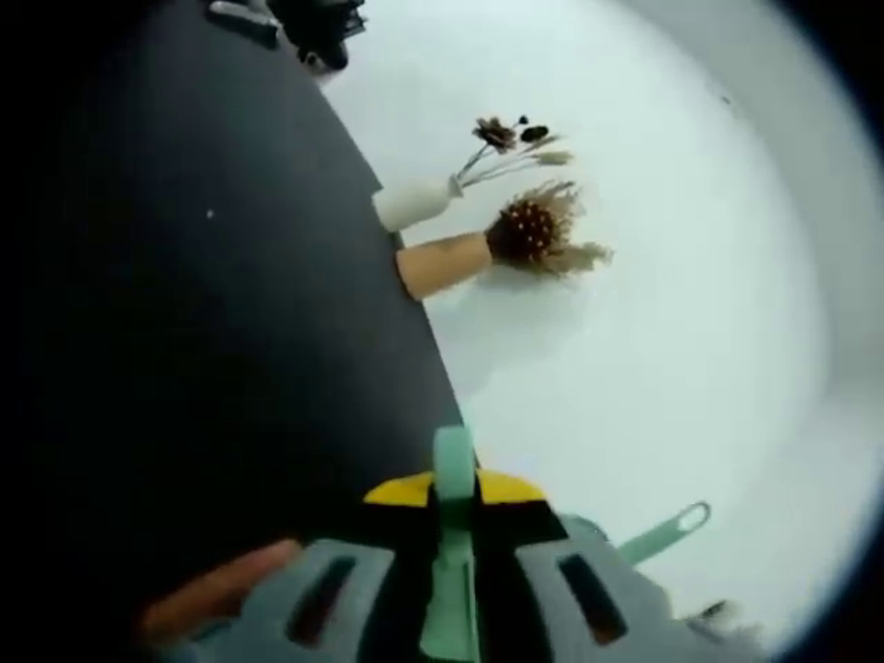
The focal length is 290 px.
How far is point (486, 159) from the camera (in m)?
0.562
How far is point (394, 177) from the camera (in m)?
0.595
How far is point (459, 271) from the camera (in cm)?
43.4
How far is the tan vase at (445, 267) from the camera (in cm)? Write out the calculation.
True span ~ 7.0 cm
Opposite edges: (438, 241), (451, 285)
Span in the image = sqrt((451 - 438)**2 + (285 - 241)**2) = 46 px
Distance = focal length * true span / span in the image = 290 * 7.0 / 46 = 44.1 cm
